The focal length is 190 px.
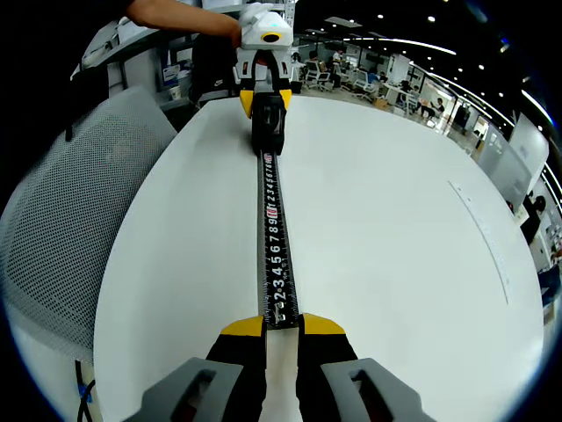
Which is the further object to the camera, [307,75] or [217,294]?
[307,75]

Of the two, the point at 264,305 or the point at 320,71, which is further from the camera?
the point at 320,71

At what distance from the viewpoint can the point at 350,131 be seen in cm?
33.3

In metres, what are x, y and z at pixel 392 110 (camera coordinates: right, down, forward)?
(2.520, -2.620, 3.156)

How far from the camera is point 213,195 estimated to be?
0.20 meters

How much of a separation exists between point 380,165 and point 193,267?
0.965 feet

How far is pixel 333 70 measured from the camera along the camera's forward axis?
3.36 meters

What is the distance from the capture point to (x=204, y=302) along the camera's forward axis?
13.0cm

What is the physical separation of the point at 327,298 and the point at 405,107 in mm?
5280

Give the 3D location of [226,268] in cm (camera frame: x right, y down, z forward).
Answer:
(-4.8, 3.8, 15.0)

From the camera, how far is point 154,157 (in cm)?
28.0

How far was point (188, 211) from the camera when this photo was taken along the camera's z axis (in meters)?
0.18

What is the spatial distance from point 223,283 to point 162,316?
6.5cm

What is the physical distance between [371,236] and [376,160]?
162mm

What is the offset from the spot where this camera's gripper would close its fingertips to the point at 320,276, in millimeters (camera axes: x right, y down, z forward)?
(27, -17, 25)

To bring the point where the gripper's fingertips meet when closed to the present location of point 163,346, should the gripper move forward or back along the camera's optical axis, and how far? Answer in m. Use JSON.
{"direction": "back", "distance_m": 0.024}

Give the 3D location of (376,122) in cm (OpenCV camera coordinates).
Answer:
(25.0, -27.3, 40.4)

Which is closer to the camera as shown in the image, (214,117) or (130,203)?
(130,203)

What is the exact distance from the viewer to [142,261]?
0.472 feet

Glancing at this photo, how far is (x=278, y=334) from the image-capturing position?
0.388ft

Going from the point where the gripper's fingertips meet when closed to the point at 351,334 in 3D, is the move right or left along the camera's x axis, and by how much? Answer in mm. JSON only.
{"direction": "right", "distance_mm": 49}

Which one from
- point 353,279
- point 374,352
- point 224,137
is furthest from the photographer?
point 224,137

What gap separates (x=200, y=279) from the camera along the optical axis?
142 millimetres

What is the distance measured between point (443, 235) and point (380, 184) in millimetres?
118

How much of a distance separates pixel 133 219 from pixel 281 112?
0.24 metres

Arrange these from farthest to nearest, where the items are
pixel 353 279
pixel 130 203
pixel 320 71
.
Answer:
pixel 320 71 → pixel 130 203 → pixel 353 279

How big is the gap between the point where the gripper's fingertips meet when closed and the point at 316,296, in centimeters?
2.7
